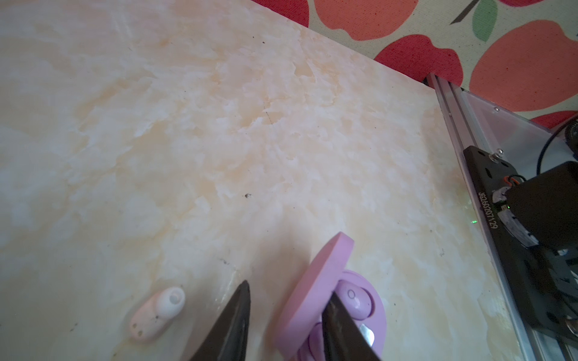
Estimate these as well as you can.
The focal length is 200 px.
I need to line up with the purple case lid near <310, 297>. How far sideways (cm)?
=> Right 1.0 centimetres.
